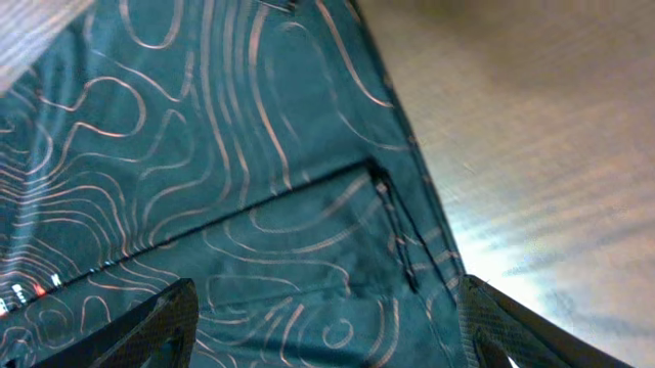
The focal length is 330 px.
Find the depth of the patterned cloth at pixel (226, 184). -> 0.218 metres
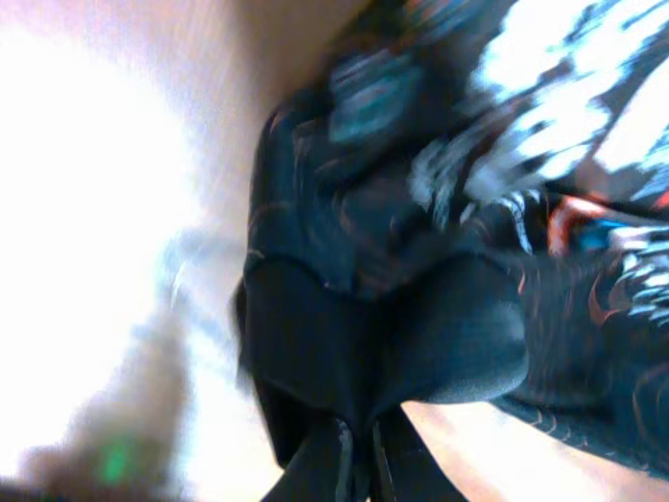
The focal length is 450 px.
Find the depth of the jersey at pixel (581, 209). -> 0.299 metres
